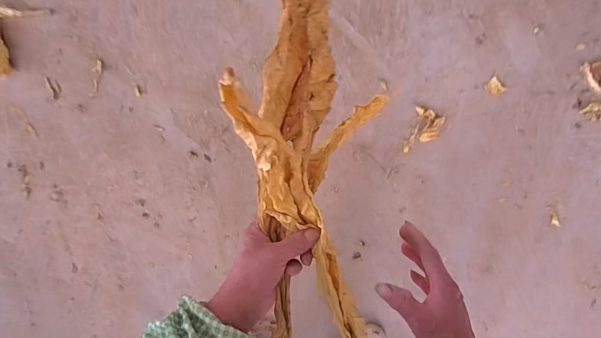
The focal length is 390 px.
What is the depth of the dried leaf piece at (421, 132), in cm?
97.7
